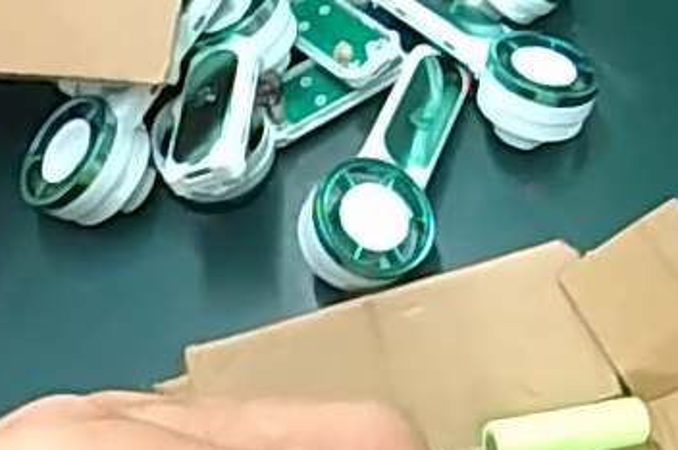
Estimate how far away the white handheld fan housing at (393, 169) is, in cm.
36.9
